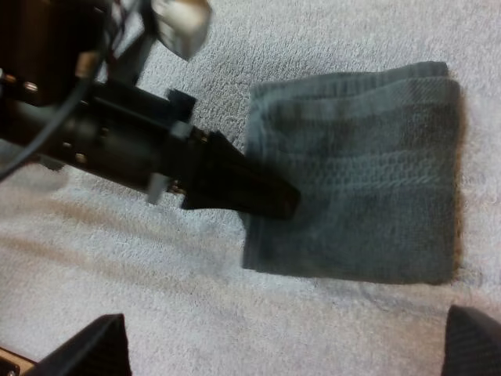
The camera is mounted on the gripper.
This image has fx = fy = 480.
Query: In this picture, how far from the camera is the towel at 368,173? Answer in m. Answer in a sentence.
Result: The z-distance from the camera to the towel at 368,173 is 0.326 metres.
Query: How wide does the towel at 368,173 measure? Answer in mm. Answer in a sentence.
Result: Edge to edge, the towel at 368,173 spans 129 millimetres.
